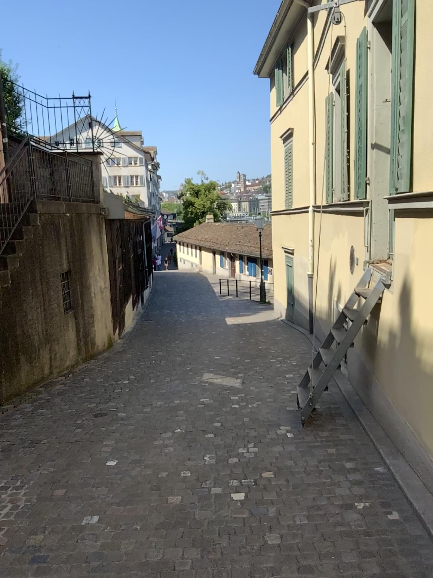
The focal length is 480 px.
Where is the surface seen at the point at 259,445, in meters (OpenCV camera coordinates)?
(0.35, 1.32, 4.05)

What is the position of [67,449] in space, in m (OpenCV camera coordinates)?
(-1.32, 1.43, 4.25)

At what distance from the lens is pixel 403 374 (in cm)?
352

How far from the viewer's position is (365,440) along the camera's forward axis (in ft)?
13.1

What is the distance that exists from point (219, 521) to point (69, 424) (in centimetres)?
262

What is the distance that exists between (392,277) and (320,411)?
5.55 ft

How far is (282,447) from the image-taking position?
13.0ft

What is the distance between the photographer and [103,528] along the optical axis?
111 inches

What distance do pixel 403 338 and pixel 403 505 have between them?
45.3 inches

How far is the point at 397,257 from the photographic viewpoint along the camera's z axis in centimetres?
374

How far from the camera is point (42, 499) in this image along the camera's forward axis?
3.29 metres

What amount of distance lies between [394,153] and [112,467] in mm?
3197

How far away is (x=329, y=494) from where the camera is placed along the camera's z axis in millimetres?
3084

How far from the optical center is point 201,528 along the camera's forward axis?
2.77m

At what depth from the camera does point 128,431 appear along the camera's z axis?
4598 mm

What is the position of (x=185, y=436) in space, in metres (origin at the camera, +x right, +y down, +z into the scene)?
(-0.30, 1.35, 4.38)
